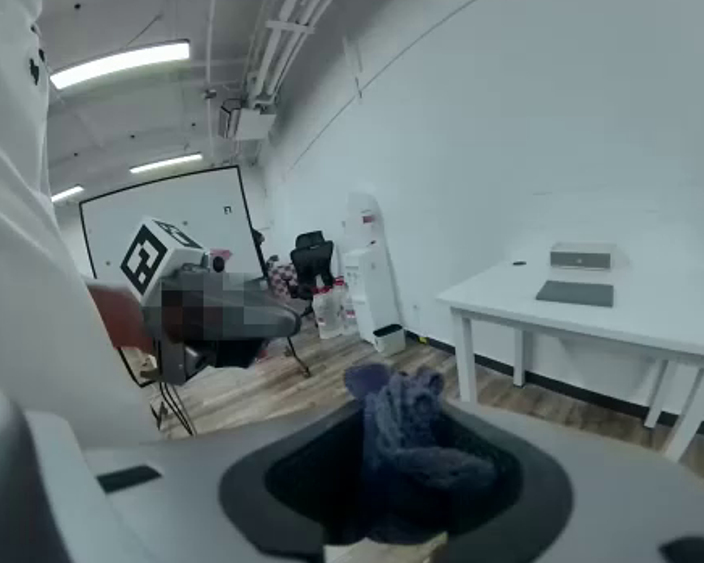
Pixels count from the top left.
Give the 3D distance separating pixel [362, 199] and pixel [301, 405]. [feet] Return JSON.
Answer: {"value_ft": 5}
Work out how far pixel [362, 199] is from the camera's viewpoint. [feet] Return JSON.
Answer: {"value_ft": 6}
Is pixel [423, 207] nearer to the camera than pixel [293, 221], or the other way round? Return JSON.
Answer: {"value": "pixel [423, 207]"}
Report the point-to-point distance between pixel [293, 221] and pixel [267, 321]. [feet] Return JSON.
Answer: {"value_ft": 13}
Depth reading at pixel [281, 115]? [feet] Return JSON.
Answer: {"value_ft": 11}
Under 5 feet from the camera, pixel [312, 287]? Return JSON.
Answer: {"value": false}
Which is at less depth: pixel [301, 405] or pixel [267, 321]? Return JSON.
Answer: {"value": "pixel [267, 321]"}
Find the real distance, not the image one, between pixel [423, 207] and pixel [281, 115]. [feet] Return JSON.
Answer: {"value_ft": 10}
